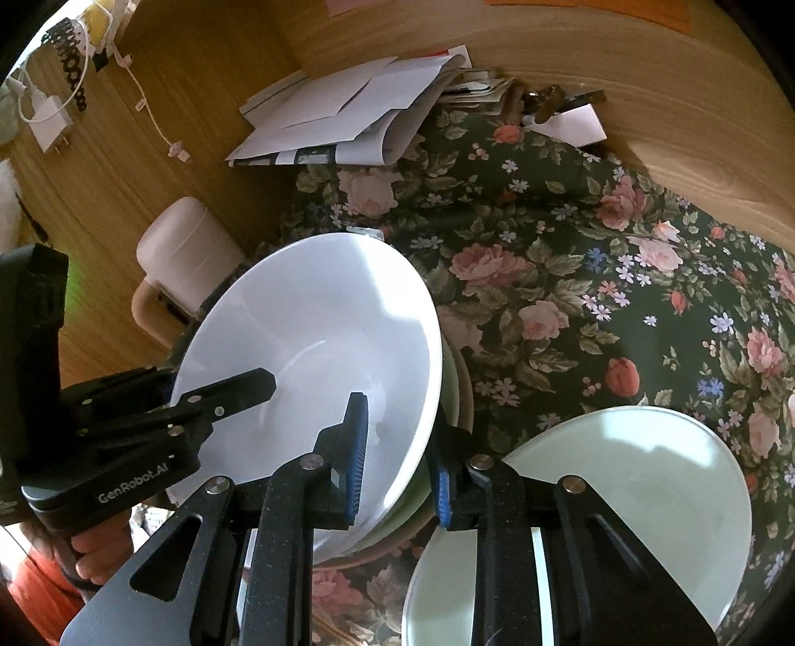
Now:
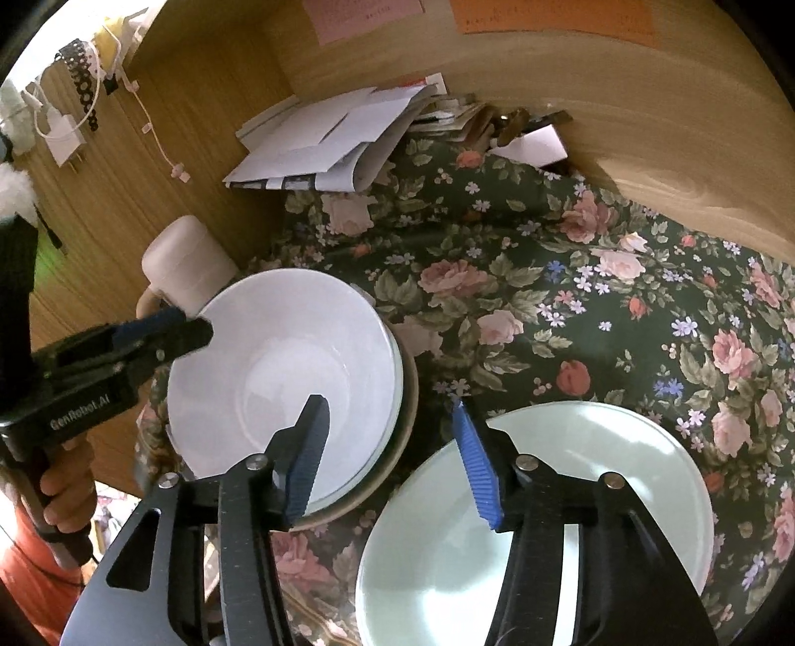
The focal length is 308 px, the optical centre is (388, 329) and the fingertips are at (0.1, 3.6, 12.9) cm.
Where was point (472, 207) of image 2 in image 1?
[509, 188]
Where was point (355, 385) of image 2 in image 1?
[394, 383]
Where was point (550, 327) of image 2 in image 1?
[596, 320]
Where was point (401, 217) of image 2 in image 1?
[429, 196]
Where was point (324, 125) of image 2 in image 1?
[342, 95]
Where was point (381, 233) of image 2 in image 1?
[405, 214]
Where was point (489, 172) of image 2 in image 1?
[528, 150]
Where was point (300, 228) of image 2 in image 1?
[313, 209]
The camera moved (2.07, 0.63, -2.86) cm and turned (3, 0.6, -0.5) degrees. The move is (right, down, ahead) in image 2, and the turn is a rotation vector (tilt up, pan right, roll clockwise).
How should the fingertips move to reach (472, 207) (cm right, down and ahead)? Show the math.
Match in image 1: (509, 188)
Lens distortion: too large to triangulate
Depth by eye ≈ 24.9 cm
Right of the camera ≈ 7.4 cm
Down from the camera ≈ -10.7 cm
From the fingertips = (right, down, depth) − fingertips = (7.4, -10.7, 24.9) − (0.1, 3.6, 12.9) = (7.3, -14.3, 12.0) cm
Would the fingertips close on that exact spot? no
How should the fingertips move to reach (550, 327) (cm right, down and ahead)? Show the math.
Match in image 1: (596, 320)
Lens distortion: too large to triangulate
Depth by eye ≈ 20.6 cm
Right of the camera ≈ 12.0 cm
Down from the camera ≈ -0.2 cm
From the fingertips = (right, down, depth) − fingertips = (12.0, -0.2, 20.6) − (0.1, 3.6, 12.9) = (11.9, -3.8, 7.7) cm
Would the fingertips close on that exact spot? no
